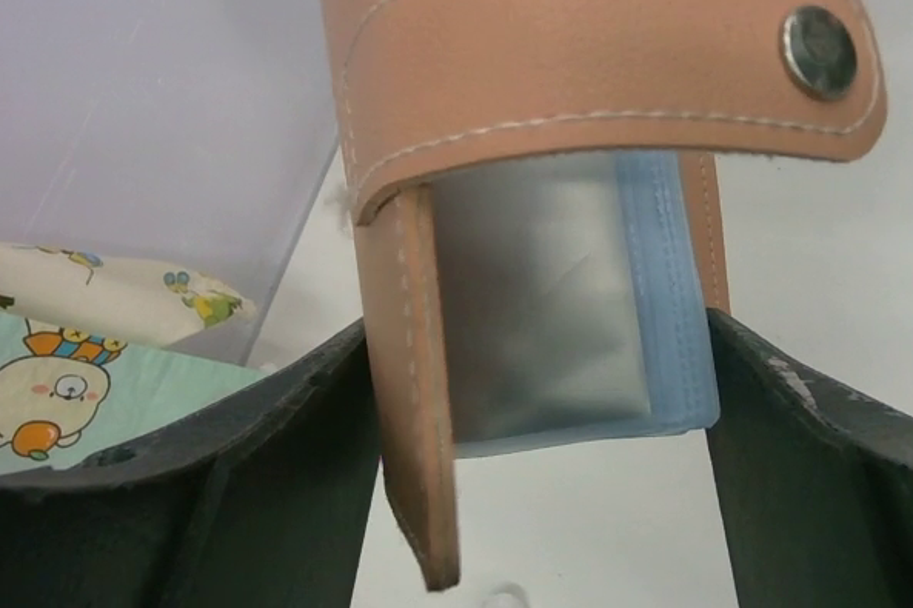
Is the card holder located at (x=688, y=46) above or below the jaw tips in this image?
above
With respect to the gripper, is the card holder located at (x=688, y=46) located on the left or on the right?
right
